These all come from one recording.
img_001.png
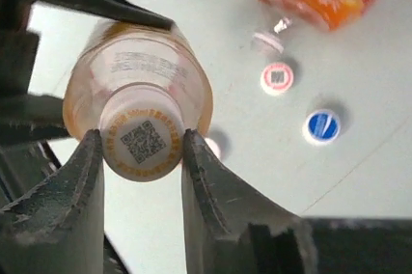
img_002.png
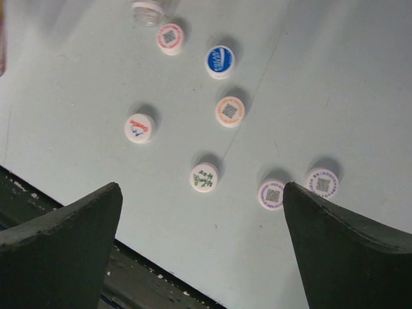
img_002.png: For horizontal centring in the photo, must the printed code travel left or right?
Left.

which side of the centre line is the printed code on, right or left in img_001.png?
Left.

